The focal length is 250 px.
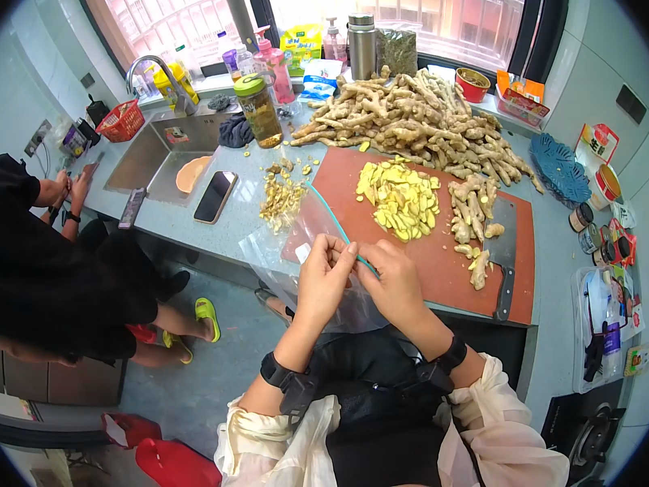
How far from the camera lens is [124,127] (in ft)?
2.403

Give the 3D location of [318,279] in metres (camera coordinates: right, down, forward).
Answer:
(-0.007, 0.045, 0.312)

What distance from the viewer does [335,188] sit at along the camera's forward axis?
0.524 meters

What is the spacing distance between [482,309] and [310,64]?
833mm

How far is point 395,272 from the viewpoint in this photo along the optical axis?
301 millimetres

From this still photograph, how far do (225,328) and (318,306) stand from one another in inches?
44.11

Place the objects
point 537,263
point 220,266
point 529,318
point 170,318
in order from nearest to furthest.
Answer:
1. point 529,318
2. point 537,263
3. point 170,318
4. point 220,266

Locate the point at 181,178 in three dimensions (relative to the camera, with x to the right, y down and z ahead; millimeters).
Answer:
(-569, -256, 852)

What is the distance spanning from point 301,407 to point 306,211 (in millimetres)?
340

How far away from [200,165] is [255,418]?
0.900 meters

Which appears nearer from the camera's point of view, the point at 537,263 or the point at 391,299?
the point at 391,299

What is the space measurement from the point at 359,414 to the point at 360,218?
1.291 feet

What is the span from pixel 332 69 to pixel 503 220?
654 millimetres

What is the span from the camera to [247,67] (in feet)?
1.955

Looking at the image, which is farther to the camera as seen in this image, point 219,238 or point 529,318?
point 219,238

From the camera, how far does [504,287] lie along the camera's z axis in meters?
0.378

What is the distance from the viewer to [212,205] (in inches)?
21.87

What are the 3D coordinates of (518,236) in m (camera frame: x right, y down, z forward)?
(0.429, -0.012, 0.426)

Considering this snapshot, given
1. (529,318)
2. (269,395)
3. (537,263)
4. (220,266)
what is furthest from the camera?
(220,266)

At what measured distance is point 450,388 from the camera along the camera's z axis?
0.289 meters

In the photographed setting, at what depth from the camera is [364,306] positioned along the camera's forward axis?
15.73 inches

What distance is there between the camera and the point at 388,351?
489 millimetres

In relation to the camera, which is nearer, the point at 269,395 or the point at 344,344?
the point at 269,395
